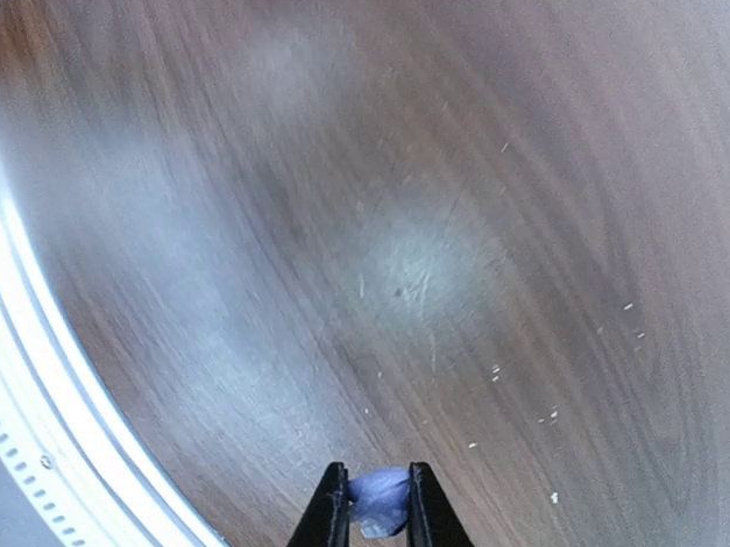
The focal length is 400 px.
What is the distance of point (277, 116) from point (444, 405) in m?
0.175

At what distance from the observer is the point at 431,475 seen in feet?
0.273

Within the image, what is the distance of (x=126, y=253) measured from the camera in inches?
7.34

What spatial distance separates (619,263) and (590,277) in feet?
0.082

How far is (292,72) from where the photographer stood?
0.625ft

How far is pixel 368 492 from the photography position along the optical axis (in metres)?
0.079

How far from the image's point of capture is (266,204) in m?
0.191

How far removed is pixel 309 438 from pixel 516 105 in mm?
216

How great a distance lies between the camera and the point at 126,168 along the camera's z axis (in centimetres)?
18.5

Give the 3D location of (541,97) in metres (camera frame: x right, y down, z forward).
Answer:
(0.104, -0.104, 0.200)

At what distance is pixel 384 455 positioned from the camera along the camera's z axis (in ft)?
0.648

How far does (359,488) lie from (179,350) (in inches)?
5.70

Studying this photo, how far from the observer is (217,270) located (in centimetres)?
19.0

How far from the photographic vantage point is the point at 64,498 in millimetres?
183

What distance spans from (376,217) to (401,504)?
0.463 feet

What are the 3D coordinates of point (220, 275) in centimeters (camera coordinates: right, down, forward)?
(-7.3, 0.1, 19.0)

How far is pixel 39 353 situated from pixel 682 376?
42.9 cm

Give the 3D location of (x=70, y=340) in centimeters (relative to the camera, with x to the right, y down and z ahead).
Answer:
(-17.2, 3.9, 18.4)
